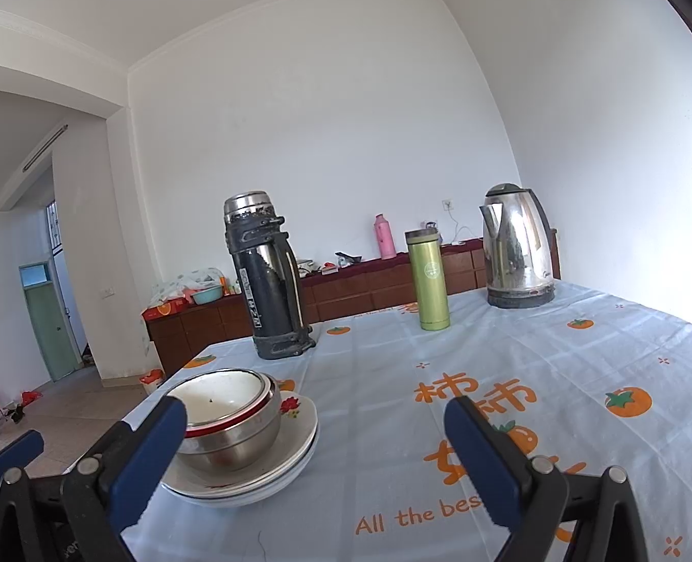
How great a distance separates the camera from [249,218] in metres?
0.567

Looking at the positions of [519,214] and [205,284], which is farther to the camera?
[205,284]

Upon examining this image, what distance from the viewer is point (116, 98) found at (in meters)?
2.356

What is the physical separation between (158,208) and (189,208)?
398 millimetres

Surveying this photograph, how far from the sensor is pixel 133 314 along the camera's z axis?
2.858m

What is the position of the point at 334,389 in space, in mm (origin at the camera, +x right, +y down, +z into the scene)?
(-14, 151, 418)

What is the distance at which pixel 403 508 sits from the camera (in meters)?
0.186

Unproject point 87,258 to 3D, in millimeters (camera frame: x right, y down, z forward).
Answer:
(-3061, -354, 2810)

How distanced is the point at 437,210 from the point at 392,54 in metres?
1.591

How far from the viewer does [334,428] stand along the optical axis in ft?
1.048

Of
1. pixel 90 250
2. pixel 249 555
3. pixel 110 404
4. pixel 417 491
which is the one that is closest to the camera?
pixel 249 555

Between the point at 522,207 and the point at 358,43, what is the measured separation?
282.0 centimetres

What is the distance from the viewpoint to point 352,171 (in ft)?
8.447

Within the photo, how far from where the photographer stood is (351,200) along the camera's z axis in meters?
2.607

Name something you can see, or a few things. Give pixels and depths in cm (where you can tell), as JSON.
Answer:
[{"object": "plates", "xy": [294, 435], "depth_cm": 26.2}, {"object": "bowls", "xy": [228, 410]}]

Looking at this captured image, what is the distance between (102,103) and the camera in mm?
2213

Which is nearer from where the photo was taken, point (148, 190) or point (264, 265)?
point (264, 265)

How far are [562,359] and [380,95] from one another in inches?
109.13
